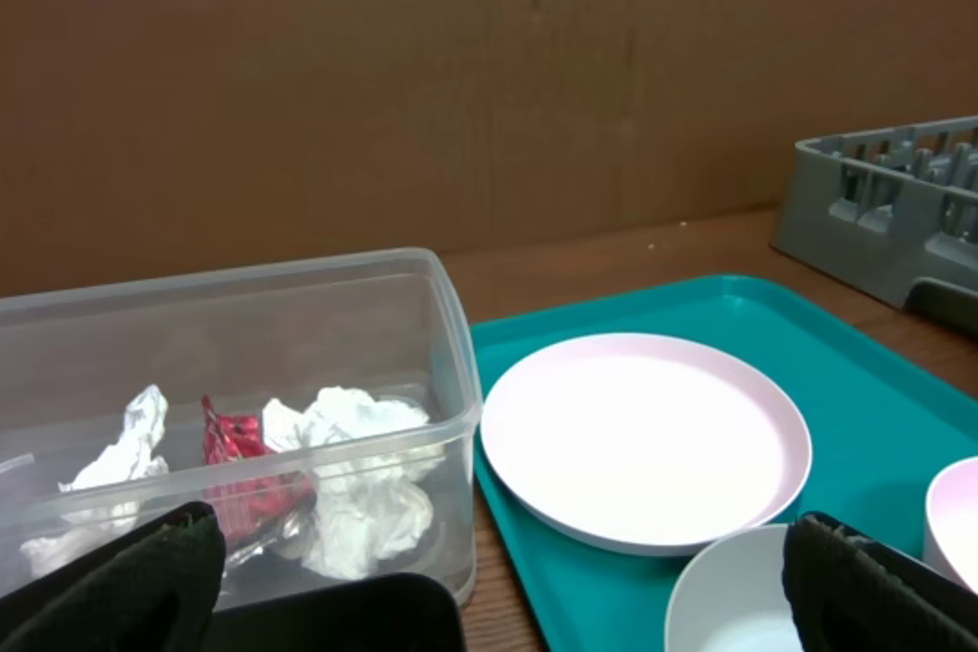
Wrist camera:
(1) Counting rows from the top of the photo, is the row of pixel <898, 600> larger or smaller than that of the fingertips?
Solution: Larger.
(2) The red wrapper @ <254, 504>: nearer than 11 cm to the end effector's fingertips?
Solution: No.
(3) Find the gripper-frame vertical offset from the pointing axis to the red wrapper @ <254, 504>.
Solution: 8.7 cm down.
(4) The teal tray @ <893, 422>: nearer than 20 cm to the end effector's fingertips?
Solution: No.
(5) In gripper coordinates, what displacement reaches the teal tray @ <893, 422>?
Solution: 24.1 cm right, 14.1 cm down, 23.0 cm forward.
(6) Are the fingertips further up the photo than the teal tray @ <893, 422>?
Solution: No.
